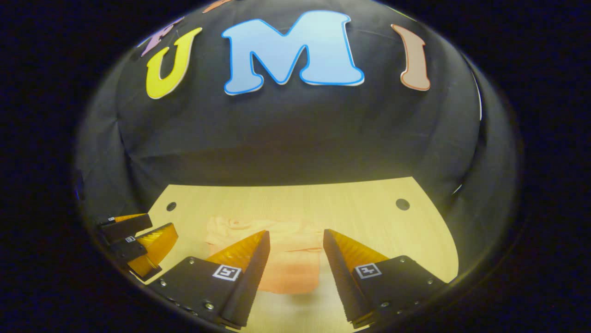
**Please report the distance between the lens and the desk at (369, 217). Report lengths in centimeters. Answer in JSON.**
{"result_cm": 26.2}

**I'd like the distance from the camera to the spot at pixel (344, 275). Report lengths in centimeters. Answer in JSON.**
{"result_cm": 6.4}

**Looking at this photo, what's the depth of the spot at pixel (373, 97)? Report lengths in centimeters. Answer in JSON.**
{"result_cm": 28.8}

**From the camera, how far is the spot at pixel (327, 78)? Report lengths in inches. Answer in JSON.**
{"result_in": 10.3}

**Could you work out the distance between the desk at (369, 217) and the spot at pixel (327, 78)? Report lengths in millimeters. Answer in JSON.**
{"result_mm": 347}

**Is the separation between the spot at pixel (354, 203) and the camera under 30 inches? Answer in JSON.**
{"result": true}

